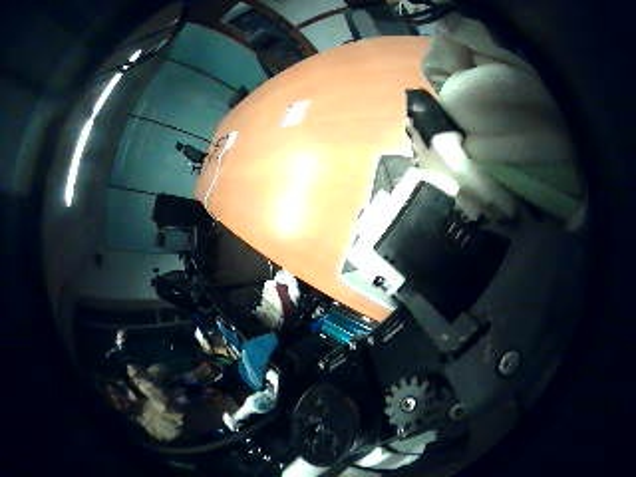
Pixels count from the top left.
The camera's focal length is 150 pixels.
pixel (317, 277) distance from viewpoint - 46.7 centimetres
depth of pixel (237, 267) - 242.0 centimetres
shallower of pixel (181, 253) and pixel (275, 205) - Pixel (275, 205)
camera depth of pixel (197, 311) - 60.0 centimetres
closest to lens, pixel (211, 221) or pixel (320, 257) - Pixel (320, 257)
